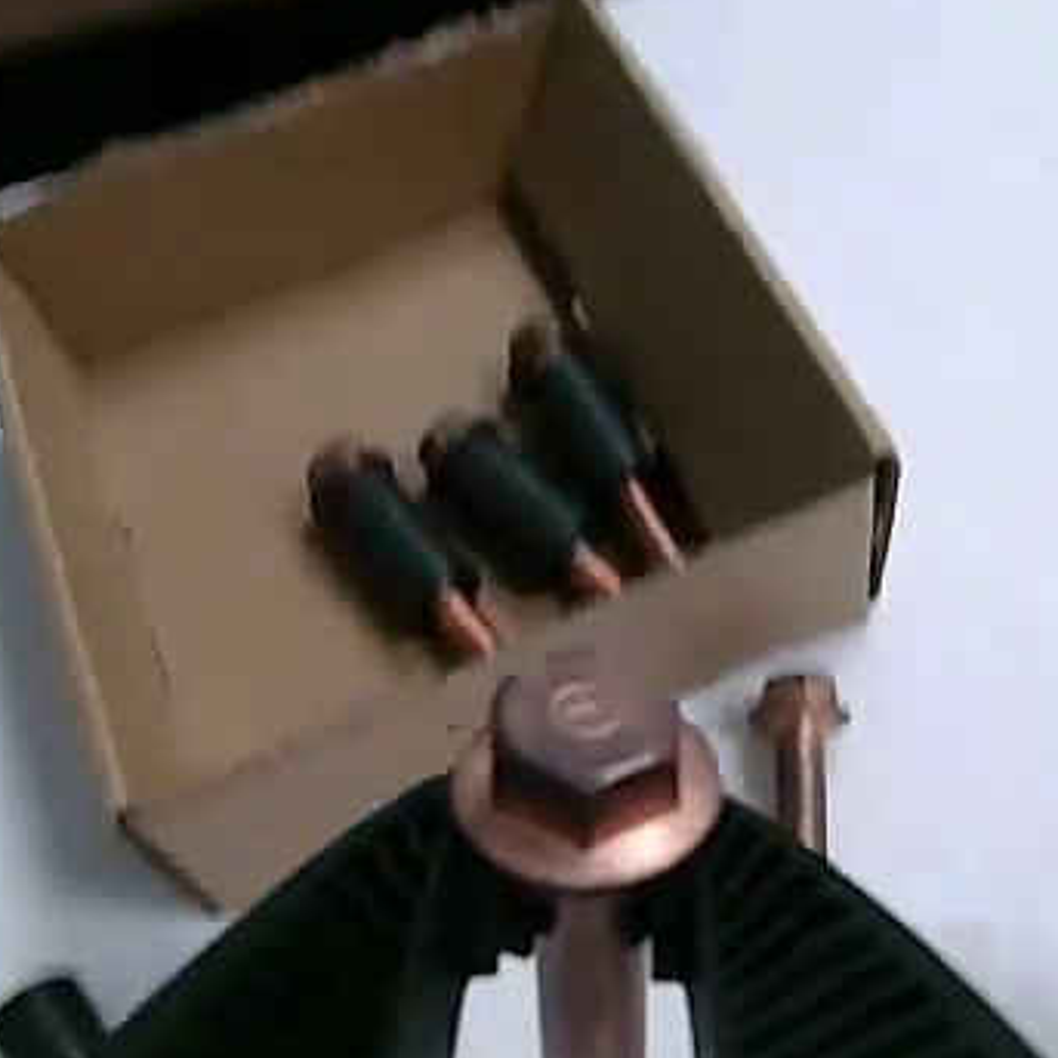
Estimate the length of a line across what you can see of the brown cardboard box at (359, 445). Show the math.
True size ≈ 15.5 cm
Opposite edges: (51, 589), (764, 257)
Size in pixels = √((764 − 51)² + (589 − 257)²) = 787 px
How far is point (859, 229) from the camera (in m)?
0.366
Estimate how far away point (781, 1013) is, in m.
0.097
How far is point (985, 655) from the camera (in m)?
0.298
